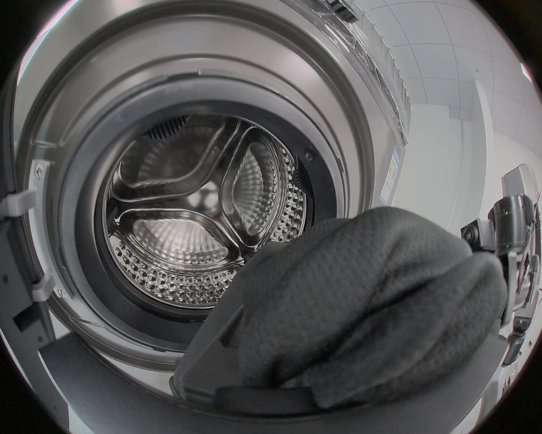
Camera-to-drum seen at 192,227 range in cm? 40.0 cm
Say which is nearer to the lens: point 177,227 or point 244,89. point 244,89
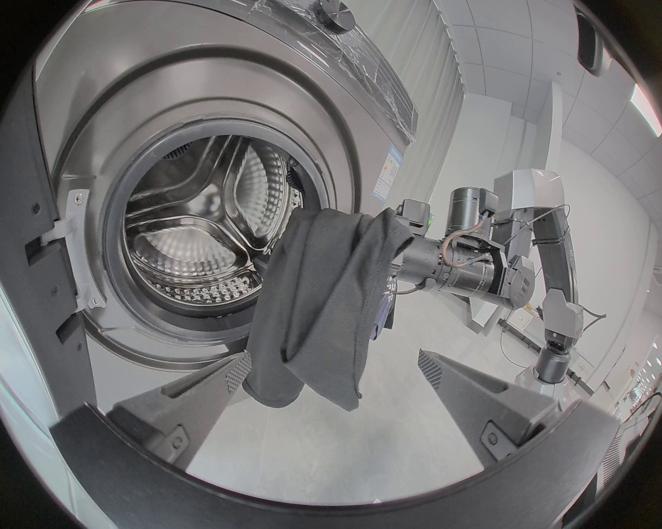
Camera-to-point 303,105 range in cm? 18.2 cm
Say which is nearer to the lens: point 368,176 or point 222,227. point 368,176
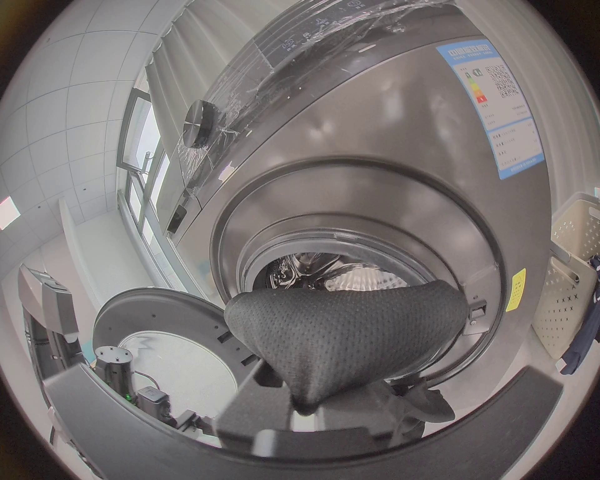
Camera-to-point 407,215 range in cm? 12.2 cm
Say which is nearer to the lens: point 205,156 or point 198,331. point 205,156
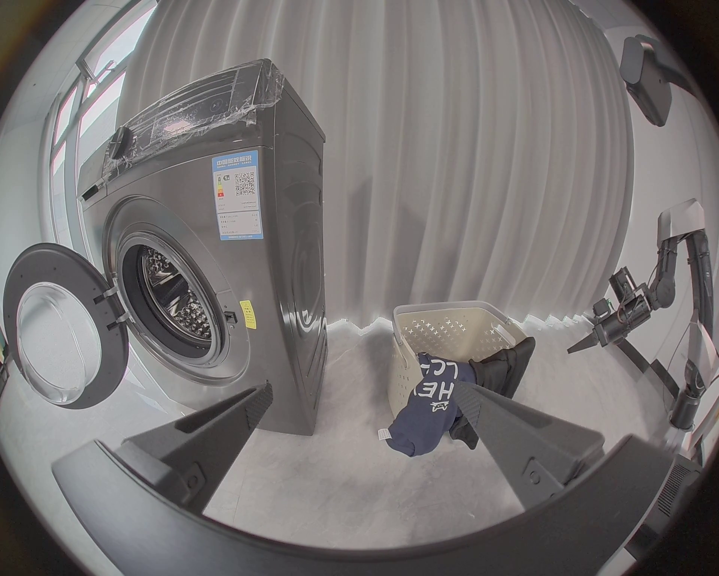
Camera-to-point 442,180 range in cm? 67.7 cm
Say which is nearer to the lens: point 471,137 or point 305,128. point 305,128
